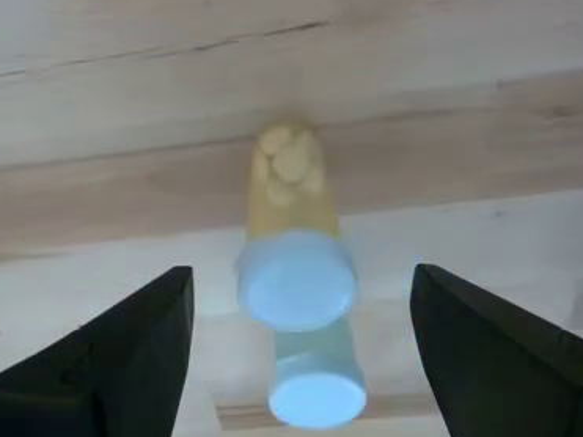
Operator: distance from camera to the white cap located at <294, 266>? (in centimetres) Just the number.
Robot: 11.9
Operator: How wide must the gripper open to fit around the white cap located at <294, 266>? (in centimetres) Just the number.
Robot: 2.8
